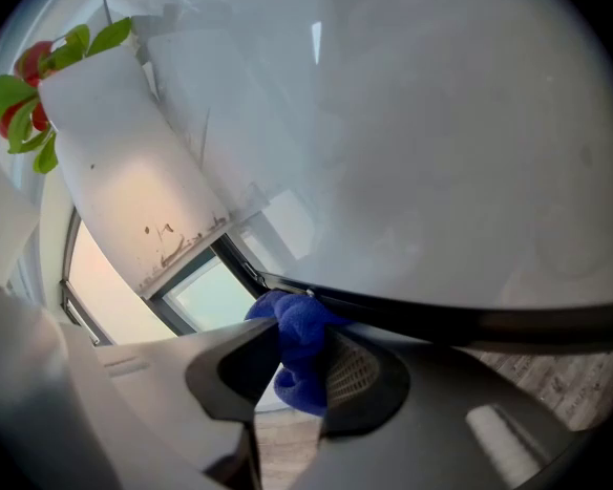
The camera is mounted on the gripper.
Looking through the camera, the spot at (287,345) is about 9.5 centimetres away.
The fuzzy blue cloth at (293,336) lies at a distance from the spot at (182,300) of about 108.3 centimetres.
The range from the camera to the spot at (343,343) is 7.8 centimetres.
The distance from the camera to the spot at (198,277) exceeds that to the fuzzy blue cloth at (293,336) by 66.3 centimetres.
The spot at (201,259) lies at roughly 67.3 centimetres from the camera.
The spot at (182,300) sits 80.6 centimetres from the camera.
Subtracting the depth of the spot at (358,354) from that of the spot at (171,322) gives 68.5 centimetres.
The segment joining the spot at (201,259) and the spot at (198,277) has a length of 15.8 centimetres.
